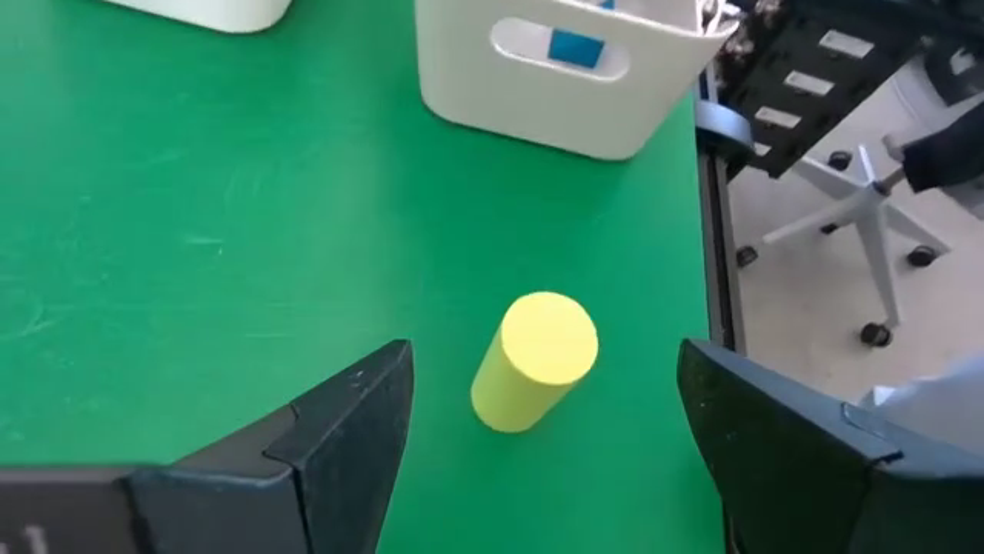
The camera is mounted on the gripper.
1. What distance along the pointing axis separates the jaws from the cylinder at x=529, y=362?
0.030 m.
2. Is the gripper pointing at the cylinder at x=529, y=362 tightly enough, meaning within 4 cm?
Yes.
